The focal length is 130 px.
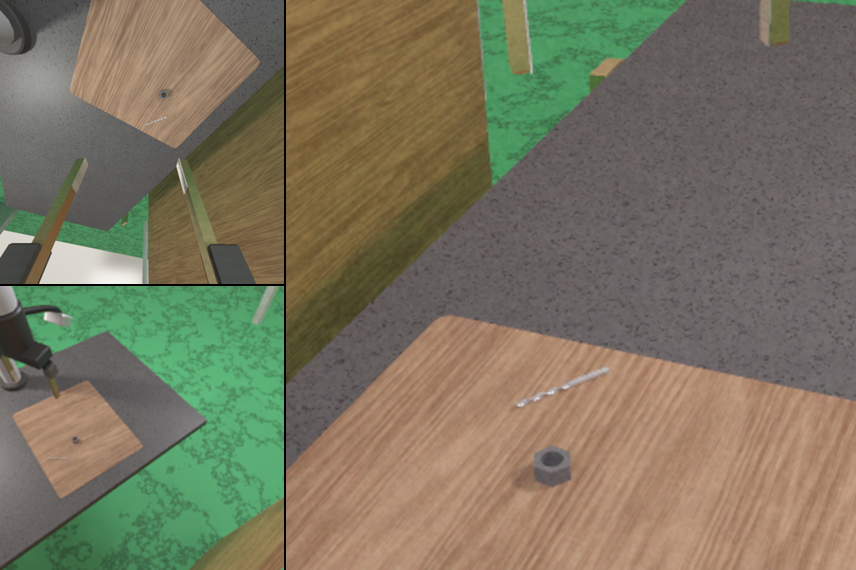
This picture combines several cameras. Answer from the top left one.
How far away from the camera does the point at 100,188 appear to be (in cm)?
57.0

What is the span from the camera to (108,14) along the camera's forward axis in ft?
0.787

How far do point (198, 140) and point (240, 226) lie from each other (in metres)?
0.399

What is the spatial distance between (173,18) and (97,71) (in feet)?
0.595

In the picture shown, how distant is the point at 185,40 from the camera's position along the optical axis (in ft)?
0.846

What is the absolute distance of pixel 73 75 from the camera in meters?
0.303

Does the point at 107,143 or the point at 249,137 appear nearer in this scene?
the point at 107,143

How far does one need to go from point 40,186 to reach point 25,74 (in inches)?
19.07

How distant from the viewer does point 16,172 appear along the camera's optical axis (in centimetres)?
53.0

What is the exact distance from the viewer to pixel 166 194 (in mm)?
1001

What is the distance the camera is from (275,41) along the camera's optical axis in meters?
0.255

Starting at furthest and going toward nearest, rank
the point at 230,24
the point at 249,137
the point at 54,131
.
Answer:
the point at 249,137 > the point at 54,131 > the point at 230,24

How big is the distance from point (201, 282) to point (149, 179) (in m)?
0.477

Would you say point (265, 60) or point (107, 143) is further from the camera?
point (107, 143)

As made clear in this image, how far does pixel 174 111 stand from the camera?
34.7cm

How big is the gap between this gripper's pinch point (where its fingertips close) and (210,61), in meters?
0.279

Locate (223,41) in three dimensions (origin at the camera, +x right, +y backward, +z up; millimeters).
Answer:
(161, -256, 198)

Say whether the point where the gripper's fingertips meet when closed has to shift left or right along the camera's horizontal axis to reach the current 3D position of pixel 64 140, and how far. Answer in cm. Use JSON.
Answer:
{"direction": "left", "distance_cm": 23.9}

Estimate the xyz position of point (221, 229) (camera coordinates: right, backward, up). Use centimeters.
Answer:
(33.7, -54.9, -37.2)

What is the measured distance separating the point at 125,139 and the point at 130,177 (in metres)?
0.184

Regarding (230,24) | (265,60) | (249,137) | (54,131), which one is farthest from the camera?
(249,137)

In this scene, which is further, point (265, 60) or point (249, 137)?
point (249, 137)

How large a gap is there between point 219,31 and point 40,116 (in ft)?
1.557

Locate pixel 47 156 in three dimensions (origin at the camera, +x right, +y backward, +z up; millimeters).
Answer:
(-340, -467, -52)

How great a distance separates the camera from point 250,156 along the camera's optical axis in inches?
22.42

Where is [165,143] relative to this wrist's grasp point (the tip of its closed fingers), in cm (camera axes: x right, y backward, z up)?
(8.6, -26.2, 1.7)
